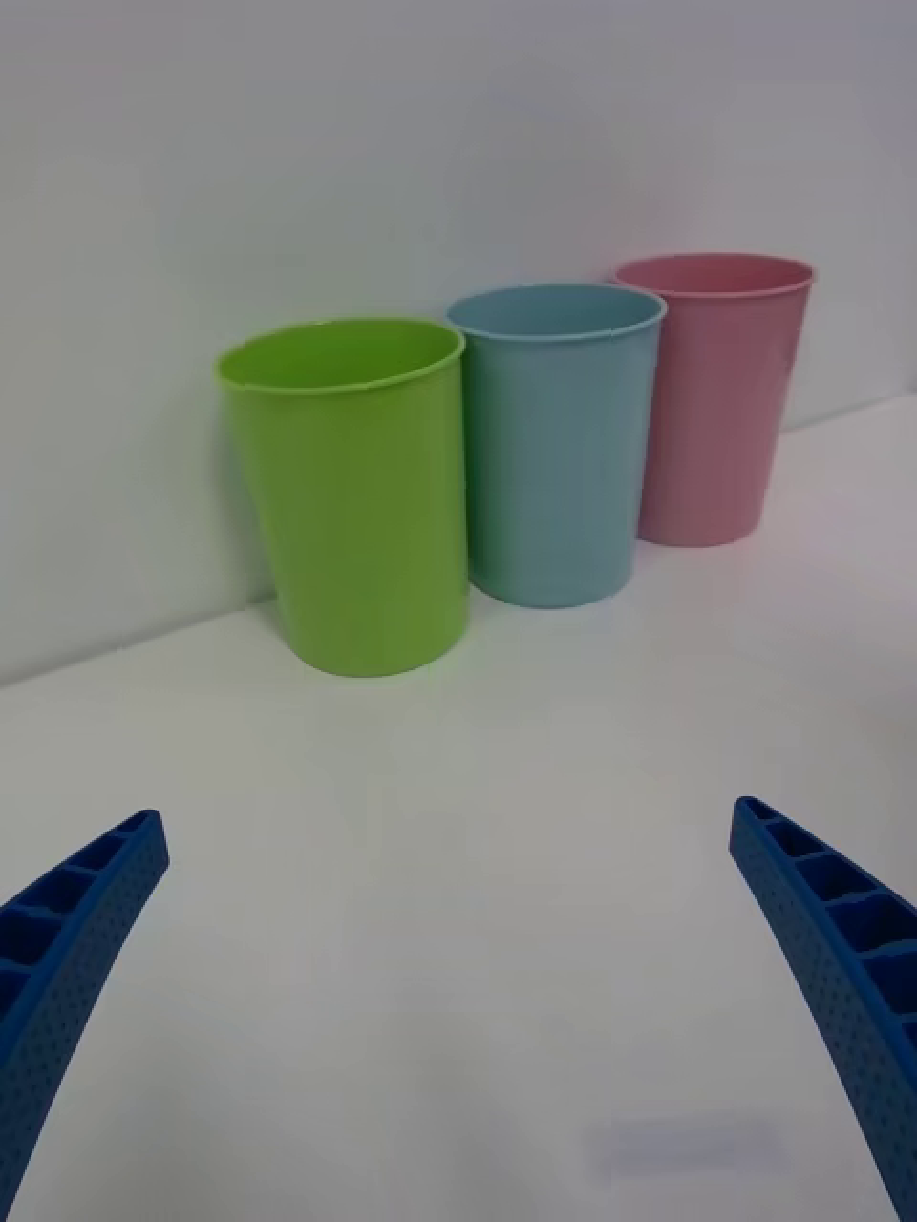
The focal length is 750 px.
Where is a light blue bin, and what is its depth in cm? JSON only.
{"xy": [554, 405], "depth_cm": 51.8}
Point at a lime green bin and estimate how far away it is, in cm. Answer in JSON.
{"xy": [354, 464], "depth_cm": 46.5}
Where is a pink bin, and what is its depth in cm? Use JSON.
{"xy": [726, 350], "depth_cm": 58.1}
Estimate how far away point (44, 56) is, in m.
0.424
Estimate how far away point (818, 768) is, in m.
0.465
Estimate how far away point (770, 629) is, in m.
0.581
